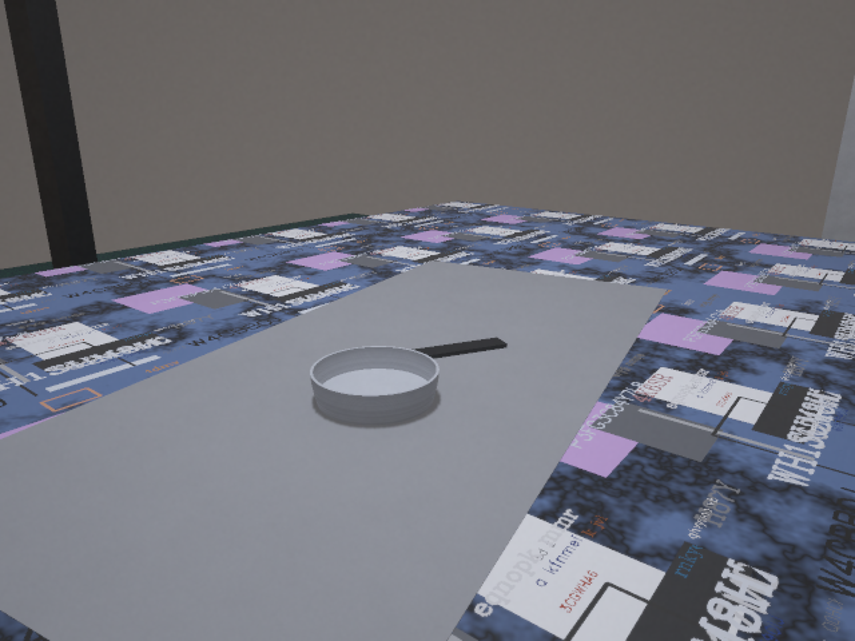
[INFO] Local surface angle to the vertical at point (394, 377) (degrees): 89 degrees
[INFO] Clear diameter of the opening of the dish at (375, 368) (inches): 3.2 in
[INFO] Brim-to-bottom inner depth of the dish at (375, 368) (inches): 0.6 in
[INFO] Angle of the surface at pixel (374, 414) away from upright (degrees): 11 degrees
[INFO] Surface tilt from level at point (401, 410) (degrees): 79 degrees
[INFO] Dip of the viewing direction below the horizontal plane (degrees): 18 degrees
